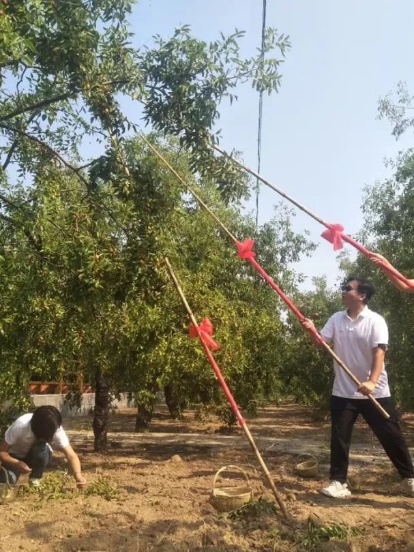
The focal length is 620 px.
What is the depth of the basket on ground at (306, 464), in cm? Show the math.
Edge pixels: (294, 466), (318, 466)
Actual size ~ 24.4 cm
Size in pixels = 318 - 294 = 24 px
Depth = focal length * actual size / size in pixels = 620 * 24.4 / 24 = 630.3 cm
